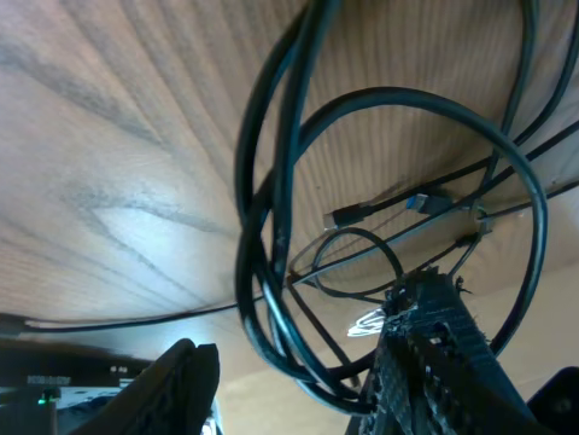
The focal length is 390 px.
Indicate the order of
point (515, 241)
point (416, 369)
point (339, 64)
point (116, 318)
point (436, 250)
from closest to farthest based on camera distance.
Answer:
point (416, 369)
point (339, 64)
point (116, 318)
point (436, 250)
point (515, 241)

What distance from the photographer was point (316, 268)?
323mm

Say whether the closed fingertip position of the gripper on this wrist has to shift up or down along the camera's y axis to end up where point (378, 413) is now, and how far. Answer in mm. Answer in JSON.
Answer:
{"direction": "down", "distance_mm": 30}

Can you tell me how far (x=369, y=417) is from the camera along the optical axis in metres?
0.13

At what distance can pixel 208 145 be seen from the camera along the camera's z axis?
0.525 ft

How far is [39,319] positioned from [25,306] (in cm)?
3.1

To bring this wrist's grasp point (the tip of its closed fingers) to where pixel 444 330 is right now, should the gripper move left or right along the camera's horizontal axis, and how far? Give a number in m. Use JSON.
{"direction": "right", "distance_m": 0.052}

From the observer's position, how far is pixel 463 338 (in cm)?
12.8

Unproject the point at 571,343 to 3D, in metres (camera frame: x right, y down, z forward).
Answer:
(0.524, 0.234, 0.715)

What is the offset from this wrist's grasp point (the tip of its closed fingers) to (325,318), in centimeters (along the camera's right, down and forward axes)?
(4.8, 10.3, 43.5)

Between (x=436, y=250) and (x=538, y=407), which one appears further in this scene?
(x=436, y=250)

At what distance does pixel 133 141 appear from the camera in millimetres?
147

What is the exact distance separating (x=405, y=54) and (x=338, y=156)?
0.06 meters

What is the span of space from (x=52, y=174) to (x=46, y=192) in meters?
0.01

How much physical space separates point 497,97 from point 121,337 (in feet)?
1.17

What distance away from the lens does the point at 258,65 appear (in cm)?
13.0

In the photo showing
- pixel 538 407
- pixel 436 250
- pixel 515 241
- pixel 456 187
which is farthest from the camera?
pixel 515 241

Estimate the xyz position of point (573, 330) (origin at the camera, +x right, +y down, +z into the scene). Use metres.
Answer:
(0.534, 0.212, 0.723)

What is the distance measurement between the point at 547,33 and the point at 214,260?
0.21 m

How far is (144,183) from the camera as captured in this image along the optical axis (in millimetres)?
172

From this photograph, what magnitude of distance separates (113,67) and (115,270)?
0.15 metres

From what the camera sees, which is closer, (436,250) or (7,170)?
(7,170)

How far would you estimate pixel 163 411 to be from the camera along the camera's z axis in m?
0.07

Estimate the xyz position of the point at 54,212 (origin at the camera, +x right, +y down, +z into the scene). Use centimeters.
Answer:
(-10.4, -0.2, 17.3)

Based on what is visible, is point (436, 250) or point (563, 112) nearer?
point (563, 112)

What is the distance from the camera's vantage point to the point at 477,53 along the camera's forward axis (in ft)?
0.49

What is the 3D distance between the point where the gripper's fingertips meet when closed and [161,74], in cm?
9.4
